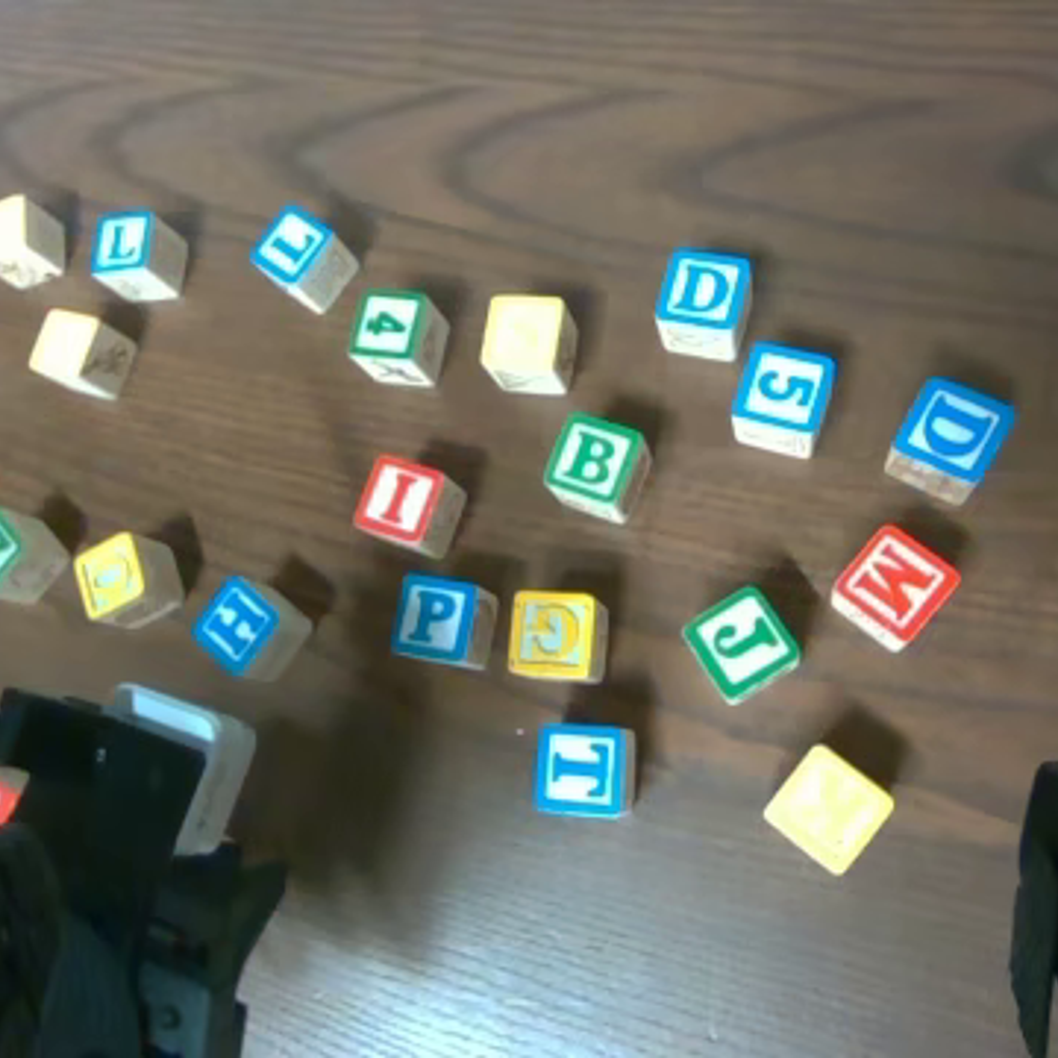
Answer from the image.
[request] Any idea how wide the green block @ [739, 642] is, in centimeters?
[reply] 2.9 cm.
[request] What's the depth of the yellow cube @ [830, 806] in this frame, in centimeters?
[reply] 30.6 cm.
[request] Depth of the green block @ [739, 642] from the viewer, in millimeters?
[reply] 326 mm.
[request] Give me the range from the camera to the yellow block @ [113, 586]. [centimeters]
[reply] 40.4 cm.
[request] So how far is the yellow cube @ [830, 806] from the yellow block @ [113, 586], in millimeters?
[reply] 295 mm.
